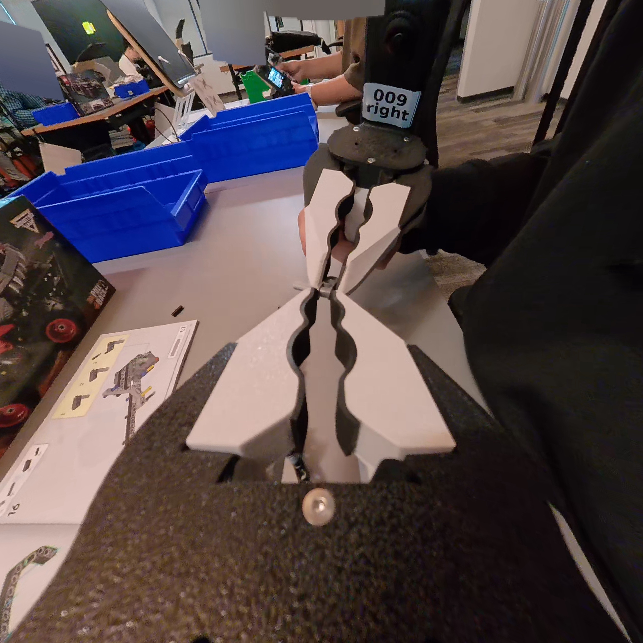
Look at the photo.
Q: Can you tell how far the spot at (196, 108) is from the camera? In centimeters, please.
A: 372.2 centimeters
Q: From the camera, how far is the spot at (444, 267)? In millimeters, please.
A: 1414 millimeters
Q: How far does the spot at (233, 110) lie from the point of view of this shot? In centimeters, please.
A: 70.6 centimeters
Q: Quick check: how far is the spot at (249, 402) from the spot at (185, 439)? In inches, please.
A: 0.7 inches
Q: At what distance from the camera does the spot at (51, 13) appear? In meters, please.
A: 4.299 meters
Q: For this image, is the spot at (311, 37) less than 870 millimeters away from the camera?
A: no
